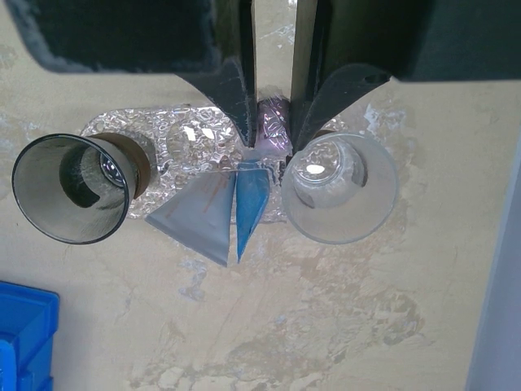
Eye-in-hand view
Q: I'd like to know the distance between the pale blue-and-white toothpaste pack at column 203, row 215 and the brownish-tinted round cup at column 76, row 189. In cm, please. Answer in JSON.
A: {"answer_cm": 15.0}
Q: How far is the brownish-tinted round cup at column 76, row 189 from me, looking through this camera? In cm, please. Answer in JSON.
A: {"answer_cm": 27.4}
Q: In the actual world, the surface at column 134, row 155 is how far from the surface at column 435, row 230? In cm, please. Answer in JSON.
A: {"answer_cm": 32.4}
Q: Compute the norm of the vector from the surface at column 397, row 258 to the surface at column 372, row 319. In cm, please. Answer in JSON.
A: {"answer_cm": 8.7}
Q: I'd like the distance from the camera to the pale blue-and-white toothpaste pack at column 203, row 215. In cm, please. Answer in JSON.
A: {"answer_cm": 19.1}
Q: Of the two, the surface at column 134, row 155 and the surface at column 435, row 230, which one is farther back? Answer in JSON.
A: {"answer": "surface at column 435, row 230"}
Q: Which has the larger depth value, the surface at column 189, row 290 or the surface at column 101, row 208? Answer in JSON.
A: {"answer": "surface at column 189, row 290"}
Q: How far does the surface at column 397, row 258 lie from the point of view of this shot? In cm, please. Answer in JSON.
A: {"answer_cm": 36.4}
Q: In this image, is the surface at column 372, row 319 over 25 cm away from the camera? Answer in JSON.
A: {"answer": true}
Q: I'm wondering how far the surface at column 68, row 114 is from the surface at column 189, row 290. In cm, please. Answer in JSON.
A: {"answer_cm": 23.4}
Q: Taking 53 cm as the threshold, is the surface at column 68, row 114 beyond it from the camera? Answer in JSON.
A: {"answer": false}
